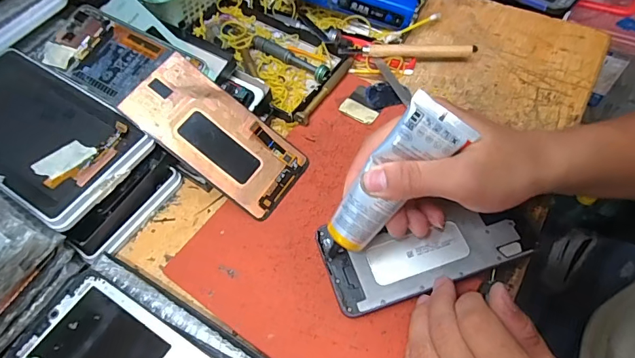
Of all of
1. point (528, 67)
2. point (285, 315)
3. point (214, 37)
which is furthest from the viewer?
point (214, 37)

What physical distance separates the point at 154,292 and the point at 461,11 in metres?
0.410

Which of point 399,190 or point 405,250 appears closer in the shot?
point 399,190

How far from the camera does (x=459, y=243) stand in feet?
1.021

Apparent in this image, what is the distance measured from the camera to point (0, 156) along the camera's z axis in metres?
0.324

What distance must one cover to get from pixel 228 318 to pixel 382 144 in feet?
0.543

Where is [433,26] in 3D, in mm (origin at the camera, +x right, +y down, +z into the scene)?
(122, -161, 447)

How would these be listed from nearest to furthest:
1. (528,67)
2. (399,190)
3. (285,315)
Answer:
1. (399,190)
2. (285,315)
3. (528,67)

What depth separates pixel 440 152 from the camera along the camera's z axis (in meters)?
0.259

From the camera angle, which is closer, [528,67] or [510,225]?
[510,225]

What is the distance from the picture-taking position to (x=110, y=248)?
0.332 meters

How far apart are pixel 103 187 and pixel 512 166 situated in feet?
0.929

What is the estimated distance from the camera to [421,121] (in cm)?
25.4

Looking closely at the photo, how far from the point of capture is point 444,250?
310 millimetres

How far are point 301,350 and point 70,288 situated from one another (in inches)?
6.61

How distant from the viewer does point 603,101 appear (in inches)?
21.16

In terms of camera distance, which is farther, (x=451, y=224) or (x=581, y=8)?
(x=581, y=8)

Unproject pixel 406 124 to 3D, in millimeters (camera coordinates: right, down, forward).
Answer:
(54, -33, 257)

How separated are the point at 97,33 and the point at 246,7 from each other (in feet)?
0.509

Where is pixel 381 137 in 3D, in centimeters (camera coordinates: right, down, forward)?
(4.3, -2.8, 28.2)

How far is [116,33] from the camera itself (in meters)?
0.385

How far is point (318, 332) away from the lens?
29.2 centimetres

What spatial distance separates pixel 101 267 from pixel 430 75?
0.336m
